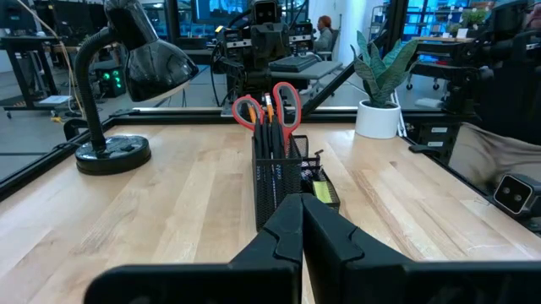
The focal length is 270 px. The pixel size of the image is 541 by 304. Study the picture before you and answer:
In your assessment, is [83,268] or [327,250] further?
[83,268]

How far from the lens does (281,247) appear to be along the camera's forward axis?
6.5 centimetres

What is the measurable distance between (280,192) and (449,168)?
37.8 centimetres

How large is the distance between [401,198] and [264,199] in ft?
0.761

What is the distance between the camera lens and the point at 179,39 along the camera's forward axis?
4.576 ft

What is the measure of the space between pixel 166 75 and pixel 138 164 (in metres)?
0.174

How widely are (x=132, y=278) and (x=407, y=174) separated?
1.726 feet

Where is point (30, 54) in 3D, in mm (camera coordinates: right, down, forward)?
(-3093, -1285, 3454)

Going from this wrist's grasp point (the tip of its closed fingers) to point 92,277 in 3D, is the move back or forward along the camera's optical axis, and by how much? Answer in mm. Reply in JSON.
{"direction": "forward", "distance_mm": 171}

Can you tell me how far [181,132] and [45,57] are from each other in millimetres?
4108

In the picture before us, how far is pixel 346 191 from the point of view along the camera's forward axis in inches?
17.30

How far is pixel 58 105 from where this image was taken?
135.06 inches

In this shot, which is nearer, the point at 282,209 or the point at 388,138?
the point at 282,209

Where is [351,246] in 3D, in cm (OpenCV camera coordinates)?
(1.9, 2.1, 6.4)

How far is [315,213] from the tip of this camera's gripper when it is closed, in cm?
2.4

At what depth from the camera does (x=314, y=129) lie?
27.89 inches

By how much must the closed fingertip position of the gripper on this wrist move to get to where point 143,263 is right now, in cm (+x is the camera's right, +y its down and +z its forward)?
(-15.3, 10.0, 19.0)

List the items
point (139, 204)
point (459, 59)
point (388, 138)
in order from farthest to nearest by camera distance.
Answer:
1. point (459, 59)
2. point (388, 138)
3. point (139, 204)

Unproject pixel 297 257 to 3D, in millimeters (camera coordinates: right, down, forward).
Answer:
(6, 23, 61)

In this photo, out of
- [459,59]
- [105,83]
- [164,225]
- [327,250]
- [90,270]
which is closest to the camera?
[327,250]

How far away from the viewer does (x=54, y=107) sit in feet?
11.325

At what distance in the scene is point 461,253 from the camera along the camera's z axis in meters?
0.315

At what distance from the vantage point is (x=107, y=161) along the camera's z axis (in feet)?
1.559

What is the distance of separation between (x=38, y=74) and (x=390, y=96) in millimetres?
4509

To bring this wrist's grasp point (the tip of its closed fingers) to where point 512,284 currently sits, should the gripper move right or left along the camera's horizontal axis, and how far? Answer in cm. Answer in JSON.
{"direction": "right", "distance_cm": 2.1}

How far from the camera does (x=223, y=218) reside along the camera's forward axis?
37.3cm
